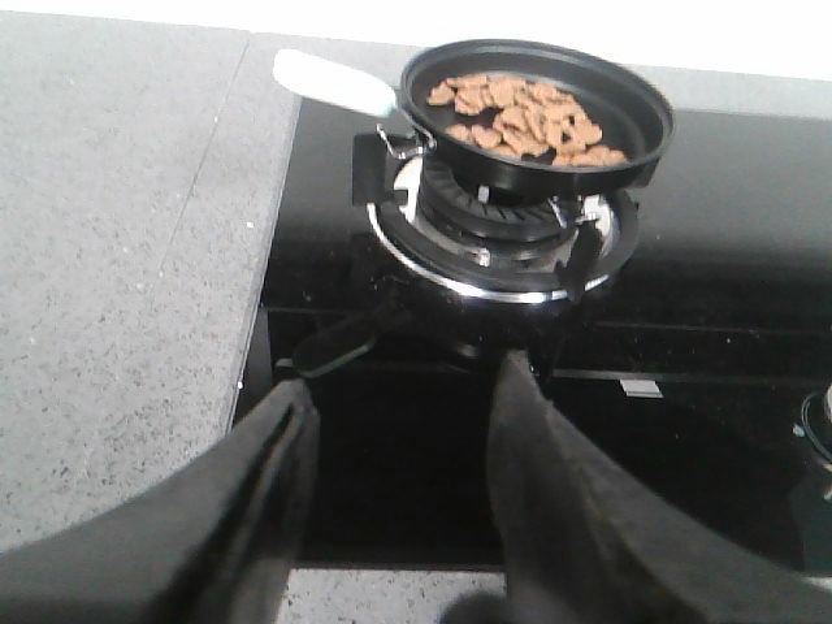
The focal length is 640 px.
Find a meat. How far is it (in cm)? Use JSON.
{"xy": [538, 120], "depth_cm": 39.1}
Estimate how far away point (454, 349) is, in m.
0.350
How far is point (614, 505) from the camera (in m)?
0.078
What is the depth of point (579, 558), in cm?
7.9
